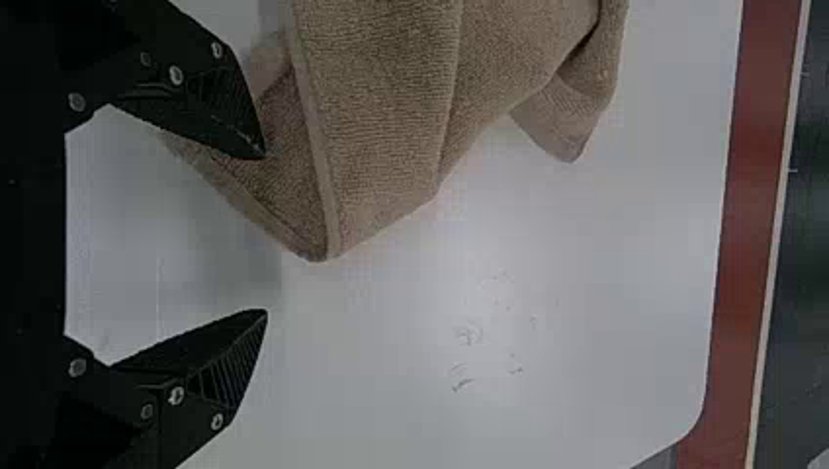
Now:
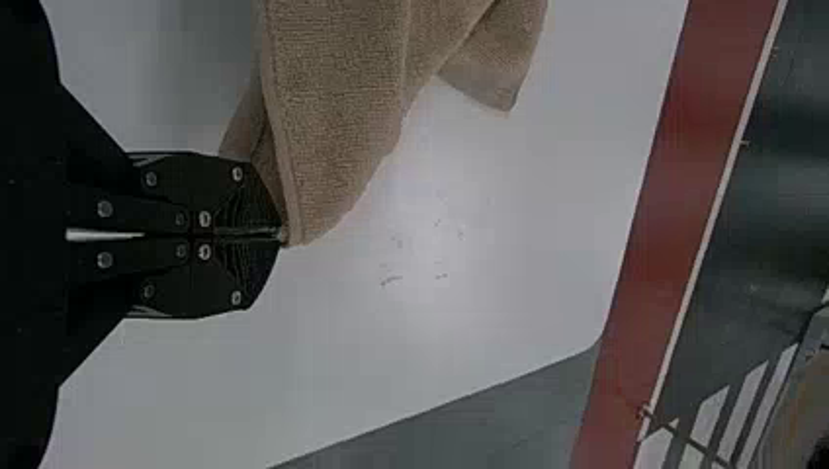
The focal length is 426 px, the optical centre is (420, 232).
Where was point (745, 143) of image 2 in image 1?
[794, 171]
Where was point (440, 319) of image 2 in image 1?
[521, 420]
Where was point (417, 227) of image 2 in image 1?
[484, 317]
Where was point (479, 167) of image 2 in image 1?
[545, 239]
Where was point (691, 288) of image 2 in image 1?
[766, 331]
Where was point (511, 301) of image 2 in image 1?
[597, 388]
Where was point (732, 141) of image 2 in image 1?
[779, 170]
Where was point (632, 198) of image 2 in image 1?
[714, 250]
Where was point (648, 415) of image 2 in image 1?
out of view
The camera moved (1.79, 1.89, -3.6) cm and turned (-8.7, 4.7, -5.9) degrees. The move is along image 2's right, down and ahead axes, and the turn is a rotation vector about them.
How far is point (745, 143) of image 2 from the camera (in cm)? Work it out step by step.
Match in image 1: (794, 171)
Lens distortion: small
With the camera's turn undone = (794, 171) rotated by (8.7, -4.7, 5.9) degrees = (752, 146)
Disparity in x = 752 - 745 = 7 px, too small to triangulate
Depth ≈ 253.9 cm
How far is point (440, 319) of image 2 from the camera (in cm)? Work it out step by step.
Match in image 1: (521, 420)
Lens distortion: small
With the camera's turn undone = (521, 420) rotated by (8.7, -4.7, 5.9) degrees = (465, 352)
Disparity in y = 352 - 319 = 33 px
Pixels from centre = 352 - 232 = 120 px
Depth = (focal length * move down - pixels from centre * move ahead) / disparity = (426 * 1.89 - 120 * (-3.6)) / 33 = (805.14 - (-432)) / 33 = 1237.14 / 33 = 37.5 cm
